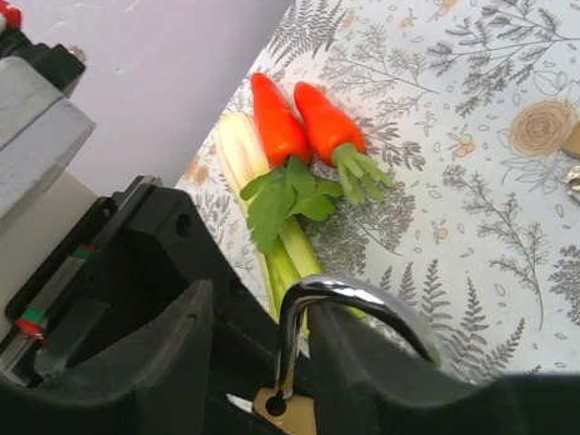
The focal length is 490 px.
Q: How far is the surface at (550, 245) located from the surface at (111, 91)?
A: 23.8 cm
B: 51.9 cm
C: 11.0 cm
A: B
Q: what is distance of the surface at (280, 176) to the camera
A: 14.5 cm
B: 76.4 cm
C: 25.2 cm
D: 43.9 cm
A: D
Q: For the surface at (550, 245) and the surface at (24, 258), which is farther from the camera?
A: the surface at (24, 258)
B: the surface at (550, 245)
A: B
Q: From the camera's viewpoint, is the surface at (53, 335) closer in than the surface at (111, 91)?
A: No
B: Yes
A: B
